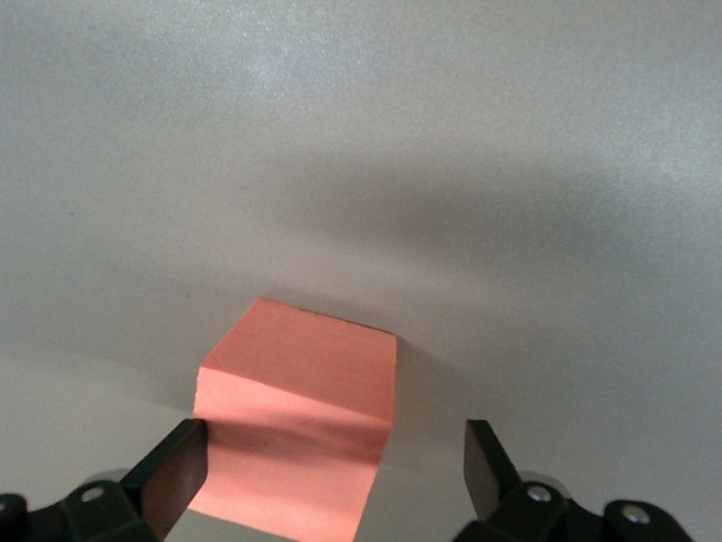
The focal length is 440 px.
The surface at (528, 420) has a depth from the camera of 202 millimeters.
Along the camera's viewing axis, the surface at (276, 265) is 182 millimeters out.
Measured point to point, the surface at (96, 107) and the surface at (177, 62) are 37 millimeters apart.
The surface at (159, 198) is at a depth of 174 millimeters.
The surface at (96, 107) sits 164 millimeters from the camera.
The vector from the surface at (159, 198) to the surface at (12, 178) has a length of 60 millimeters.
